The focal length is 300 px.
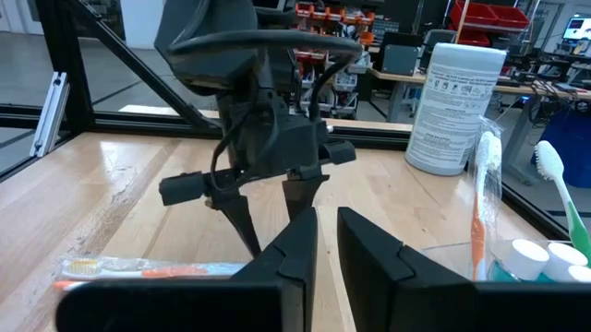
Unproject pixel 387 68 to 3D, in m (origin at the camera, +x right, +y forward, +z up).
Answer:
(0.626, 2.067, 0.689)

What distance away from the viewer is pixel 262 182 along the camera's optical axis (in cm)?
45.5

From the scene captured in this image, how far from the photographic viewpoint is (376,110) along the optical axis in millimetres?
3279

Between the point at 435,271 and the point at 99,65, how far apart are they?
5.04 meters

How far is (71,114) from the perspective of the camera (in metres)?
0.53

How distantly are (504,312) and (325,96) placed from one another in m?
2.29

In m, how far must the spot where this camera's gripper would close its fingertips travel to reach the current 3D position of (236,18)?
0.14

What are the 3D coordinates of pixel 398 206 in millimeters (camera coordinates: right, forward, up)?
(146, 429, -55)

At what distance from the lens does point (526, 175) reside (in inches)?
99.25

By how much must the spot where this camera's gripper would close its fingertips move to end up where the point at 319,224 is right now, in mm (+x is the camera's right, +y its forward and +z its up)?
(17, 266, -53)

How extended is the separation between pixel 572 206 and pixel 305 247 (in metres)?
0.30

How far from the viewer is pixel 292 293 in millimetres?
40

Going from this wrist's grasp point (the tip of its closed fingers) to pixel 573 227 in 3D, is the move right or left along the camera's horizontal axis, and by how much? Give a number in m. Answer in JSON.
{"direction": "right", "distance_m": 0.225}

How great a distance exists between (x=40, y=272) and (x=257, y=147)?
23.8cm

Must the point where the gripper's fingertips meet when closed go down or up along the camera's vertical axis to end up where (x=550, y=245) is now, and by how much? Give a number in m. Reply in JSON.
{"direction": "down", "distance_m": 0.041}

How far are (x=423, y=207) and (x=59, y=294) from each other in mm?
430

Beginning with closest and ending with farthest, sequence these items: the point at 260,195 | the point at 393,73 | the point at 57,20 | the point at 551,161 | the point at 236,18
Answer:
the point at 236,18 < the point at 551,161 < the point at 260,195 < the point at 57,20 < the point at 393,73

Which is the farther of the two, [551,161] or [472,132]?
[472,132]

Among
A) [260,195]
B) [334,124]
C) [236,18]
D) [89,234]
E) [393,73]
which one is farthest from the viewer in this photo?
[393,73]

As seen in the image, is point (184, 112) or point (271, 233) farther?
point (184, 112)

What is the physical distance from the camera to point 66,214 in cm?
34.6

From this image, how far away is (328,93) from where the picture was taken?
2.23 meters

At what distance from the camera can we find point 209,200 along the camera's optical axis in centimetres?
25.2

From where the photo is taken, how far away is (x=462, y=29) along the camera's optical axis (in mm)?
3581

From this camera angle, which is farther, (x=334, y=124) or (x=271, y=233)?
(x=334, y=124)

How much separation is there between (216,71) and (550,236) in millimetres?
457

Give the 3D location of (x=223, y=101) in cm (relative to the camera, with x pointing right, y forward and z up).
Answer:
(-6.3, 25.5, 5.6)
